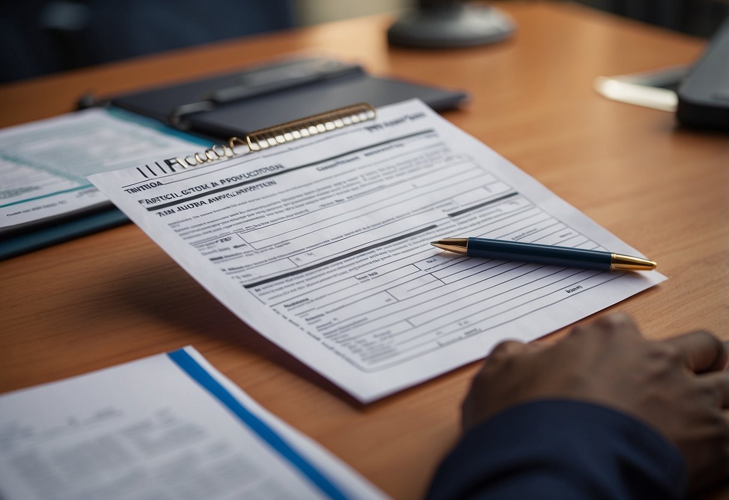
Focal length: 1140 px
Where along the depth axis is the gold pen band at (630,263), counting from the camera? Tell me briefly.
674 millimetres.
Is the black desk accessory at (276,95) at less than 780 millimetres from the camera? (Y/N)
N.
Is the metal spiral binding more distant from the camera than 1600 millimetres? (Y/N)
N.
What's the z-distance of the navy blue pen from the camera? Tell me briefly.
Roughly 674 millimetres.
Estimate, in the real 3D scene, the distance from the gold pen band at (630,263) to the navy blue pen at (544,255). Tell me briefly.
That's roughly 51 millimetres.
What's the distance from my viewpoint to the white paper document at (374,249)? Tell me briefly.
That's 683 millimetres.
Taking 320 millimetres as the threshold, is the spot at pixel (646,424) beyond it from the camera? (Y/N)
Y.
